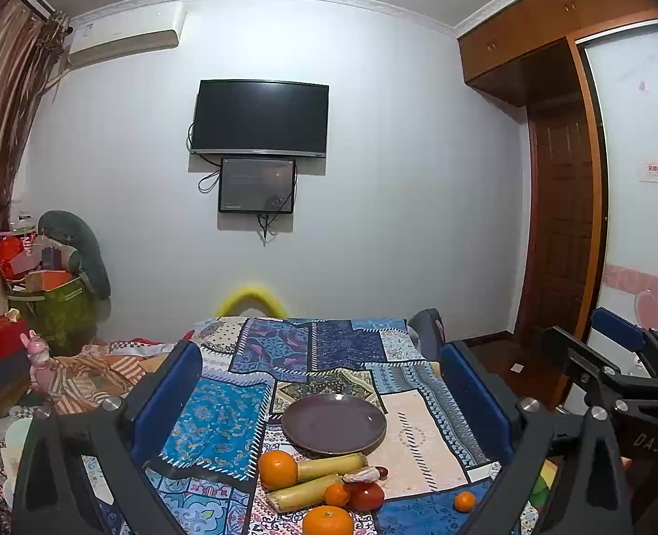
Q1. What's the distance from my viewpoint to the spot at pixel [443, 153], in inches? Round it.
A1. Close to 67 in.

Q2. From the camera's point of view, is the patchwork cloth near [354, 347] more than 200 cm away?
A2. Nope.

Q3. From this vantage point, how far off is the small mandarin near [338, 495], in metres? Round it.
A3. 0.29 m, roughly.

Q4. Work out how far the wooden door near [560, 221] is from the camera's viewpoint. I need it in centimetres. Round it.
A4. Looks like 159 cm.

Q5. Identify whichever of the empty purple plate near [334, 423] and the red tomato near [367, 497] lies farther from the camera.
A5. The empty purple plate sits farther back.

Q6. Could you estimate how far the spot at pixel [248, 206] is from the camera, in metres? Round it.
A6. That's 1.41 m.

